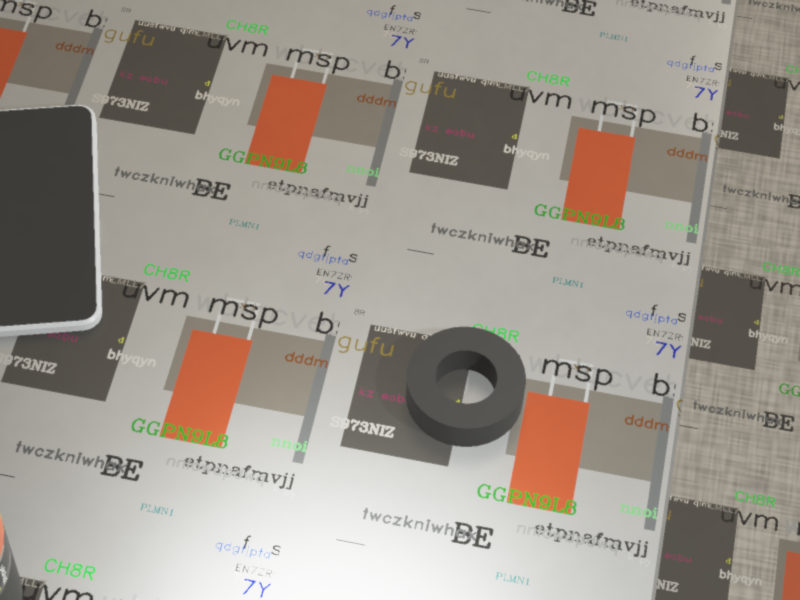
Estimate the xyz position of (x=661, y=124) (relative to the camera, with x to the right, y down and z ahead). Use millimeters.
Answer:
(150, -101, 1120)

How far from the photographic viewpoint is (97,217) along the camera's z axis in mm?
1064

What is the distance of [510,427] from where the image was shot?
1.00 metres

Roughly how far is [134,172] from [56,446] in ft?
0.58

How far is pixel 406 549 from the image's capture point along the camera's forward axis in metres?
0.96

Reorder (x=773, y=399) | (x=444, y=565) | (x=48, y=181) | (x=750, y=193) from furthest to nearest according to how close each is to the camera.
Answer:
(x=750, y=193) → (x=773, y=399) → (x=48, y=181) → (x=444, y=565)

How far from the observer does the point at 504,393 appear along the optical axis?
994 millimetres

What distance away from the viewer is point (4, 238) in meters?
1.05

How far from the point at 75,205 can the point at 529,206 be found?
0.822ft

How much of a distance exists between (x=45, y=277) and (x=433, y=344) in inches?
8.34

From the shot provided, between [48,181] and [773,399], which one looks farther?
[773,399]

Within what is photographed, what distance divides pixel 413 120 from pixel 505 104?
0.06 metres

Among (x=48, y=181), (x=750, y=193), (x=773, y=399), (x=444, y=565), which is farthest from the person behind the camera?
(x=750, y=193)

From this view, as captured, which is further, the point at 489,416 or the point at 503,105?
the point at 503,105

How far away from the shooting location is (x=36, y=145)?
3.573 ft

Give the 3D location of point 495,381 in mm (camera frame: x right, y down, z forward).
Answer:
(50, 42, 1009)

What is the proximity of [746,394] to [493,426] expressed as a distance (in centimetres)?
101.8

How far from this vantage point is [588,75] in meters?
1.14

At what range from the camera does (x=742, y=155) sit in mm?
2128

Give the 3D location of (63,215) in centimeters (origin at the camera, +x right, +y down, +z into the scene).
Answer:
(-18.4, -4.6, 106.3)

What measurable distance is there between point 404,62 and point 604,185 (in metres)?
0.14

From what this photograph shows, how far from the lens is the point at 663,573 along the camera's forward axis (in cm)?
184.6

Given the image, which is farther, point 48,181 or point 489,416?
point 48,181
